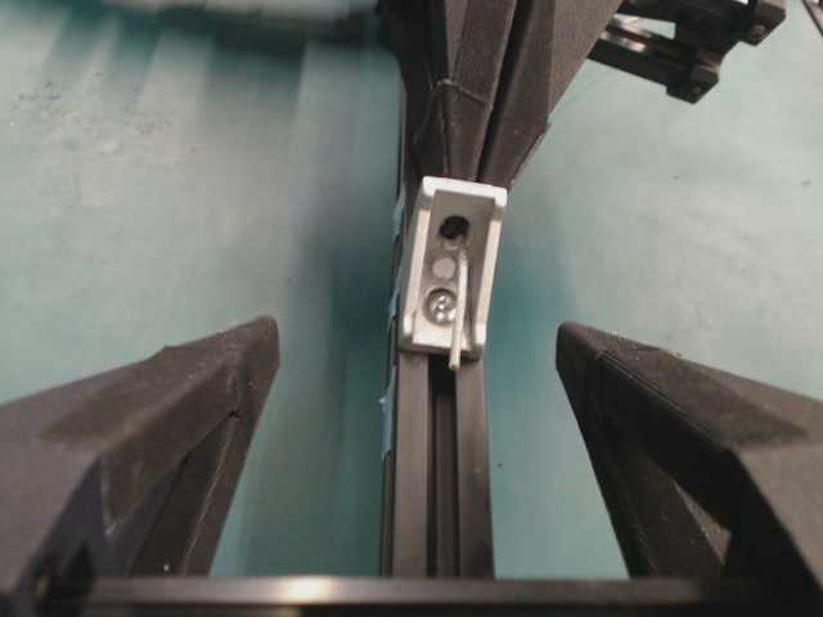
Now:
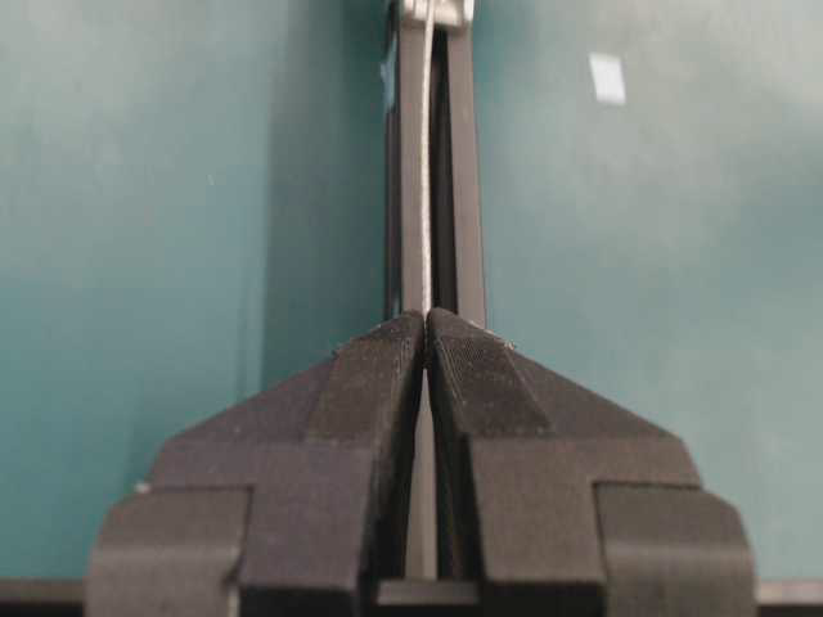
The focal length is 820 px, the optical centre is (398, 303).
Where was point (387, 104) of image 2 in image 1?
[385, 452]
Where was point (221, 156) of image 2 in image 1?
hidden
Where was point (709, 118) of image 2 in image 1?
hidden
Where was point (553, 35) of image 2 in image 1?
hidden
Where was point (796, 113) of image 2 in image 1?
out of view
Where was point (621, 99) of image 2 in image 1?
hidden
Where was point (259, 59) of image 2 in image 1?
hidden
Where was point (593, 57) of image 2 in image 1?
hidden
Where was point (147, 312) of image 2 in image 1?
out of view
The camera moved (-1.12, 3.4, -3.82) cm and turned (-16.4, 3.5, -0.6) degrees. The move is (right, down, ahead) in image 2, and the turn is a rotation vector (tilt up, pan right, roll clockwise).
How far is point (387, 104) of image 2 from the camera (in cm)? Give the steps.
Same point in image 1: (385, 452)
Lens distortion: small
Without the rotation = (385, 452) rotated by (16.4, -3.5, 0.6) degrees = (335, 215)
Disparity in y = 215 - 104 = 111 px
Pixels from centre = 215 - 303 = -88 px
Depth = (focal length × move down - pixels from centre × move ahead) / disparity = (820 × 3.4 - (-88) × (-3.82)) / 111 = (2788 - 336.16) / 111 = 2451.84 / 111 = 22.1 cm
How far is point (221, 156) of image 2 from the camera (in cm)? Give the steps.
Same point in image 1: hidden, so can't triangulate
Depth ≈ 23.1 cm
